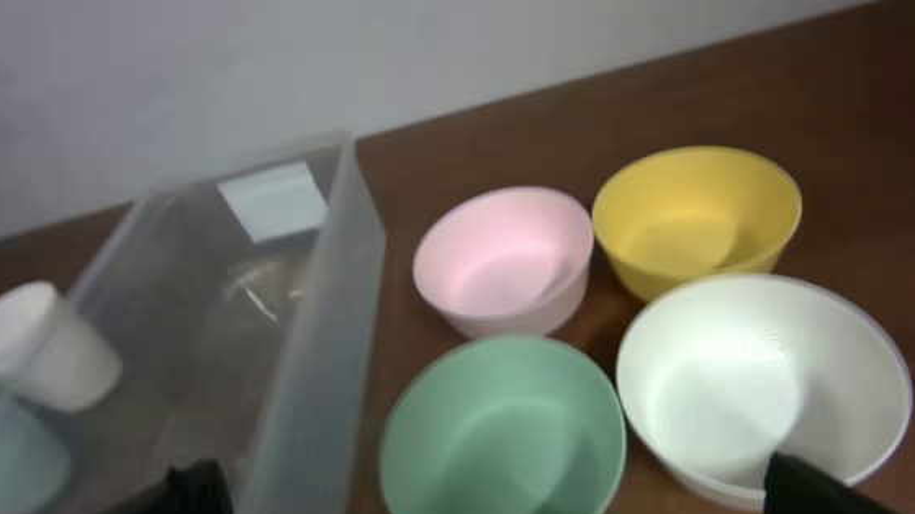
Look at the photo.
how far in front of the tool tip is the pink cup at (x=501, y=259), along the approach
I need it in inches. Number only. 12.1
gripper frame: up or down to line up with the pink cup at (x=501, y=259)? down
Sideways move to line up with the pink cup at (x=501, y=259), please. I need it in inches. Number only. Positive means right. 0.4
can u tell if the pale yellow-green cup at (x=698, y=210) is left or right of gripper right
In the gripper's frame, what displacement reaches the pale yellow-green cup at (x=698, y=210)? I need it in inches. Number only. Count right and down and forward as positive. [5.9, 1.3, 11.7]
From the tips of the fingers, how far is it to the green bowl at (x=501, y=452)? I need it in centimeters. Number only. 21.2
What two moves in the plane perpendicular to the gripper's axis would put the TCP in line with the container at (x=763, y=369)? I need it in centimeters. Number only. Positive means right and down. [15.0, 8.6]
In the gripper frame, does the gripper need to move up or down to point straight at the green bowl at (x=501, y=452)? down
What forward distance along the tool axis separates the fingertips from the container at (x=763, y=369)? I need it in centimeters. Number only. 17.3
